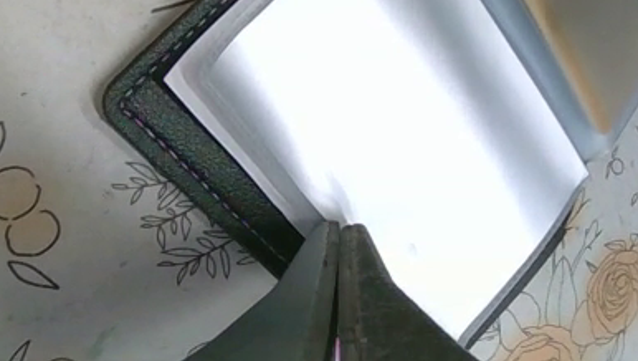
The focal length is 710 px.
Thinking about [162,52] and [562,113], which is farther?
[562,113]

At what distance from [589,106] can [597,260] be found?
0.173ft

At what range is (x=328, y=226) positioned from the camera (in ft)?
0.46

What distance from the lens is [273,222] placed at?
0.14m

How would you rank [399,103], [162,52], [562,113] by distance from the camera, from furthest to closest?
[562,113]
[399,103]
[162,52]

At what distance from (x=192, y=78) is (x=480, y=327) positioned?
94 millimetres

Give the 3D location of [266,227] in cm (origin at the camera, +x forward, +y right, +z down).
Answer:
(14.4, -1.0, 0.9)

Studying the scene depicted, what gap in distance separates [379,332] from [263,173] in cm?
5.9

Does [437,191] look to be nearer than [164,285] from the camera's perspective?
No

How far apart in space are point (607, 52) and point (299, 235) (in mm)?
95

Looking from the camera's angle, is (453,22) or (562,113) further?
(562,113)

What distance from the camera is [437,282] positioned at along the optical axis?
0.17 meters

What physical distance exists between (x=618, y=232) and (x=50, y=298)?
0.16 metres

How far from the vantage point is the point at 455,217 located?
164mm

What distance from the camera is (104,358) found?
13.6 centimetres

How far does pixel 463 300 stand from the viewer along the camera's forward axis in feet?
0.56

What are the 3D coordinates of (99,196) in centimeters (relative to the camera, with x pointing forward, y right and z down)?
(13.1, -4.0, 0.3)

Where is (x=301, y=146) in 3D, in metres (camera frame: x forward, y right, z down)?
(0.144, -0.003, -0.007)

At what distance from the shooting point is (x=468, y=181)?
16.4cm

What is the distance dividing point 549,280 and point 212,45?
0.384 ft

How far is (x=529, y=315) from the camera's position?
193 millimetres

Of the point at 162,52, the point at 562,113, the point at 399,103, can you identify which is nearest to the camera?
the point at 162,52

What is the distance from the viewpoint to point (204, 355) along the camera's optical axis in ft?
0.27
